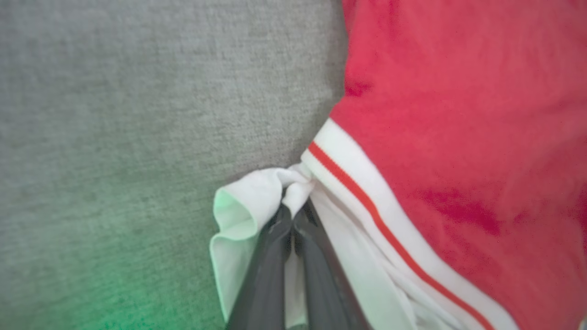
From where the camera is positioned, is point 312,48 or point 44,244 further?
point 312,48

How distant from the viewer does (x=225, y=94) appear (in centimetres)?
8.1

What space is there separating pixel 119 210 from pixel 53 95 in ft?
0.137

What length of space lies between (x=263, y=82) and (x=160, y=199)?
0.055 m

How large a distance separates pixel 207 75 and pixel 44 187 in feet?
0.196

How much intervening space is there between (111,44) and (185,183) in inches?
2.06

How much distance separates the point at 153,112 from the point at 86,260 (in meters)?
0.050

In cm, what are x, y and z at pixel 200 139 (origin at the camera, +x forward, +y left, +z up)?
(7.8, 3.2, 0.7)

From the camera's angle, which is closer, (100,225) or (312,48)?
(100,225)

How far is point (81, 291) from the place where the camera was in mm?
65

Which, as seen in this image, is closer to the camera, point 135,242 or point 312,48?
point 135,242

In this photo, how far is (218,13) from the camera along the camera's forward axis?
82mm

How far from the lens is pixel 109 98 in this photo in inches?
2.75

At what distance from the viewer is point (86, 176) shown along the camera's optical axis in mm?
66

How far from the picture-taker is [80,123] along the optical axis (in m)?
0.067

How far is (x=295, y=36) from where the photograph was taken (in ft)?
0.300

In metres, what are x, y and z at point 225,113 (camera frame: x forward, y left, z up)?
(0.082, 0.024, 0.017)

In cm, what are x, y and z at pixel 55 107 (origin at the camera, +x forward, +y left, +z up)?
(6.6, 7.3, 1.6)

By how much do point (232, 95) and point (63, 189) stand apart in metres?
0.059

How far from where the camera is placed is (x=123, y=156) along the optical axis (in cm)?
6.9

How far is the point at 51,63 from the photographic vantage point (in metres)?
0.068
